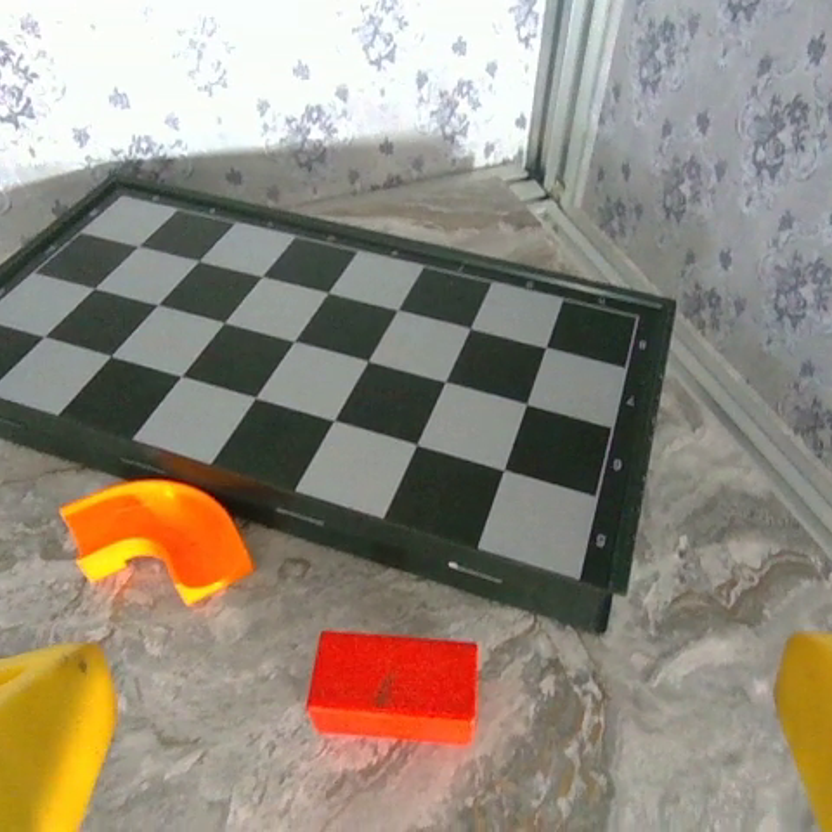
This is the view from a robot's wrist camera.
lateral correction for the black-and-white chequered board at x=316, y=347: left: 6.1 cm
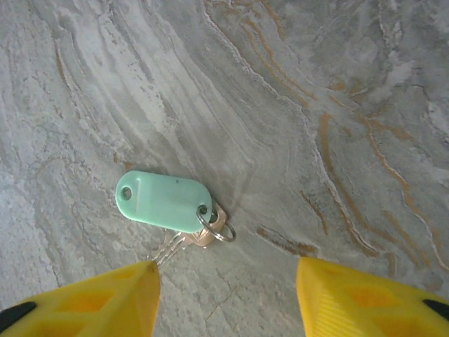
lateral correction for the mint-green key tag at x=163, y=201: left: 2.8 cm
